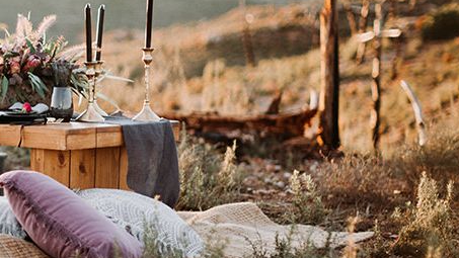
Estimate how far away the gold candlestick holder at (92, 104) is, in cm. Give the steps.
Opposite edges: (92, 62), (92, 123)
Physical size ~ 38.3 cm
Apparent size = 123 - 62 = 61 px
Focal length ~ 950 px
Depth = focal length * physical size / apparent size = 950 * 38.3 / 61 = 596.5 cm
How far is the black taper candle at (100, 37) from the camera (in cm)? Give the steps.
Opposite edges: (101, 4), (98, 63)
Physical size ~ 37.9 cm
Apparent size = sqrt((101 - 98)**2 + (63 - 4)**2) = 59 px
Depth = focal length * physical size / apparent size = 950 * 37.9 / 59 = 610.3 cm
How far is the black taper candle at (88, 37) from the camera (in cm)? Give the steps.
Opposite edges: (87, 4), (89, 63)
Physical size ~ 36.5 cm
Apparent size = sqrt((89 - 87)**2 + (63 - 4)**2) = 59 px
Depth = focal length * physical size / apparent size = 950 * 36.5 / 59 = 587.7 cm
